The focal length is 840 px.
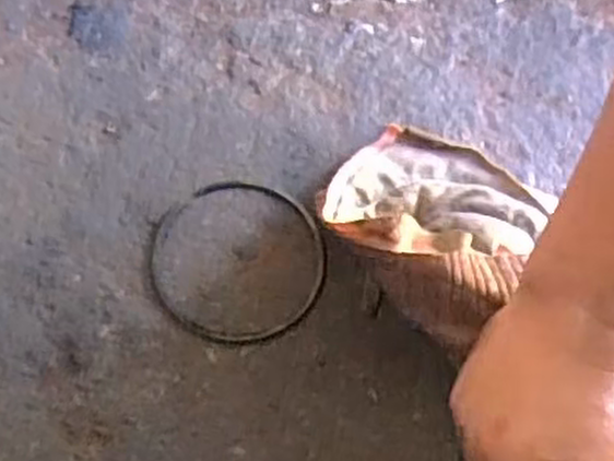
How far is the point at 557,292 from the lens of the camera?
1.319ft

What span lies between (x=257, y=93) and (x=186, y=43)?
6.5cm

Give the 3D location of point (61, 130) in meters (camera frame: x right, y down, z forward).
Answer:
(-0.155, -0.063, 0.521)

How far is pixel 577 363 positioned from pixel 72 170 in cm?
30.3

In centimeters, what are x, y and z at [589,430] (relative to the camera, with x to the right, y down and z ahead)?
(11.8, 8.3, 38.1)

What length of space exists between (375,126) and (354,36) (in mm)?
71

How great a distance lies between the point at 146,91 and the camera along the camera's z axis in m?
0.54

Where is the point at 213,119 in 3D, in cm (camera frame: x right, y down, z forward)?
(-5.9, -7.1, 52.9)

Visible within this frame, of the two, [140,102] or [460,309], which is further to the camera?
[140,102]

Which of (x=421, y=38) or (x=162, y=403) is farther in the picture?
(x=421, y=38)

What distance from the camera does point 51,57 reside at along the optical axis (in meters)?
0.54

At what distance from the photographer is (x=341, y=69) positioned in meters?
0.55

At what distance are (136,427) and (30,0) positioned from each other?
0.30 metres

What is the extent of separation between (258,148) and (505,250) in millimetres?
159

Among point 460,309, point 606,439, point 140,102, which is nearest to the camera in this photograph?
point 606,439

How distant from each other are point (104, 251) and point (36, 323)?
5.5 cm

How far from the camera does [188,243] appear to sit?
0.49m

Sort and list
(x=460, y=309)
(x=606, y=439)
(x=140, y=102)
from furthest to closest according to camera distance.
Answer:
(x=140, y=102)
(x=460, y=309)
(x=606, y=439)

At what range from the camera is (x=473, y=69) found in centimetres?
56.0

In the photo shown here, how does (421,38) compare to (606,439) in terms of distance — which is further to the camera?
(421,38)

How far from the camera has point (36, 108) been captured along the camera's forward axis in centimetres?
52.6

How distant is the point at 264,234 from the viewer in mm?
499

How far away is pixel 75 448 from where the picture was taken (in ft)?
1.46
